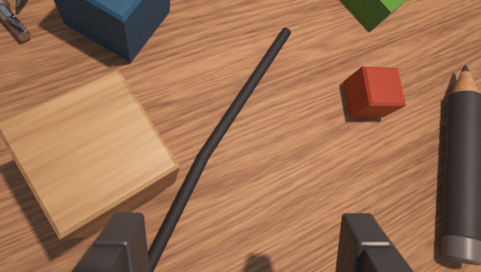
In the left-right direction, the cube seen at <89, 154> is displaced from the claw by 5.4 cm to the left.
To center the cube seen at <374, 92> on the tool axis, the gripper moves 7.1 cm to the right and 3.3 cm up.
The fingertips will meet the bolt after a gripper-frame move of 11.1 cm to the left, 7.0 cm up and 7.8 cm forward.
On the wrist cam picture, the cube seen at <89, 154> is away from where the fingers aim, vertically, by 2.6 cm up.
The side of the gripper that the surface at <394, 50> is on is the right.
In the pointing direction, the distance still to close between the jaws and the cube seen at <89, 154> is 1.6 cm.
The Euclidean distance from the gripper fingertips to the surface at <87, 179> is 5.7 cm.
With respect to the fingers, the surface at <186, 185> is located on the left.
